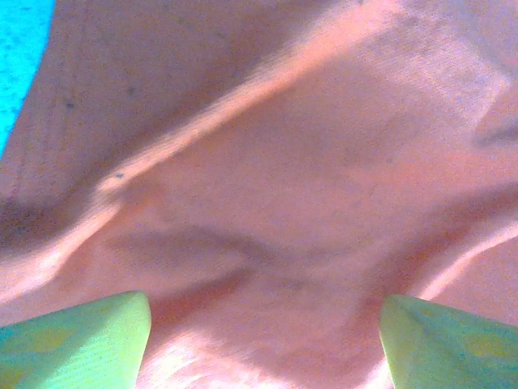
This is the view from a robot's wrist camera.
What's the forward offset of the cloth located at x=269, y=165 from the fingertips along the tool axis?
Approx. 8.3 cm.
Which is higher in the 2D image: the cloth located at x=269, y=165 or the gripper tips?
The cloth located at x=269, y=165.
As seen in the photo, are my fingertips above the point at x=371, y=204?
No.
